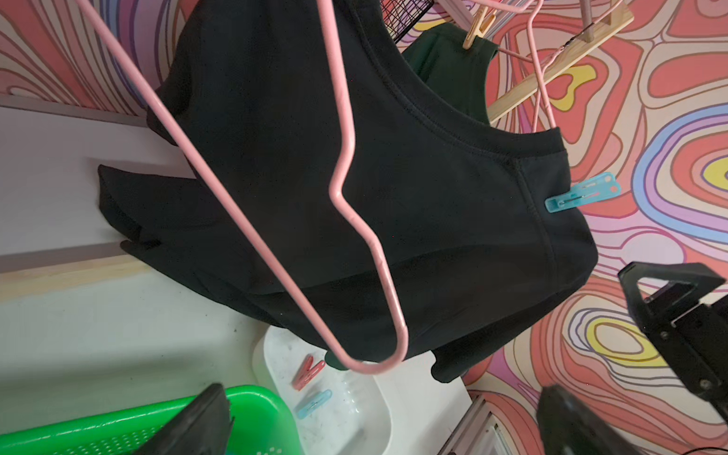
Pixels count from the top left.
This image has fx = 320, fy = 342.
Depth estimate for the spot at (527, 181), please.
Roughly 10.6 in from the viewpoint.
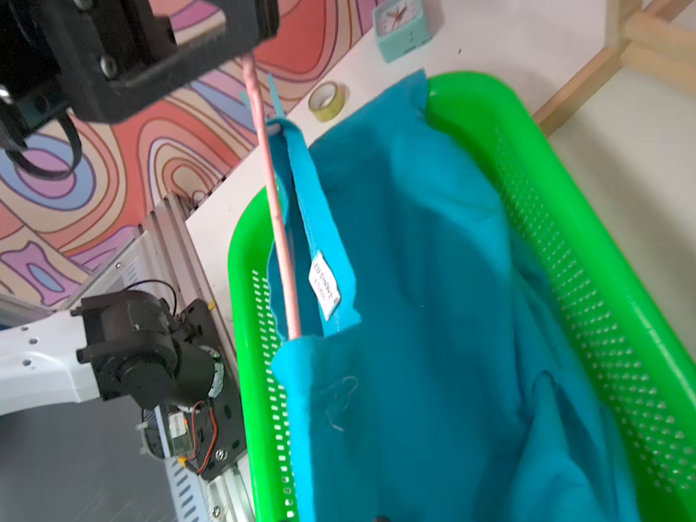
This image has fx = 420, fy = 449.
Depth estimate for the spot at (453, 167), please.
Roughly 13.1 in from the viewpoint.
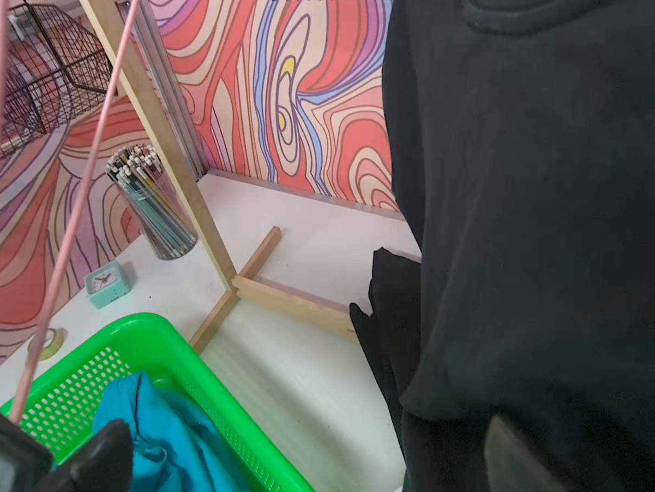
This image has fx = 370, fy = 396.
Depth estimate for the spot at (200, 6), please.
Roughly 24.5 in from the viewpoint.
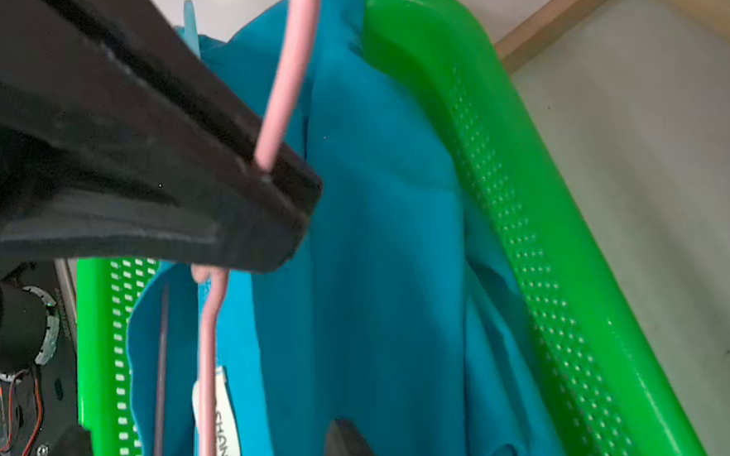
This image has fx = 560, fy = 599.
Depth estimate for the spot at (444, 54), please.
Roughly 13.0 in from the viewpoint.
